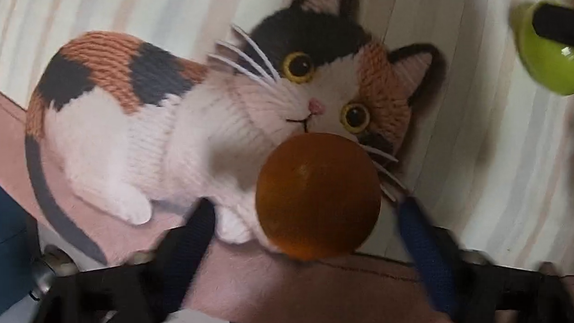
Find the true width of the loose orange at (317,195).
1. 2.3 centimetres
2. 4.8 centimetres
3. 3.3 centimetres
2
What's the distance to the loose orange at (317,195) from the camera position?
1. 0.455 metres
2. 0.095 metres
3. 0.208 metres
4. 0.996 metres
2
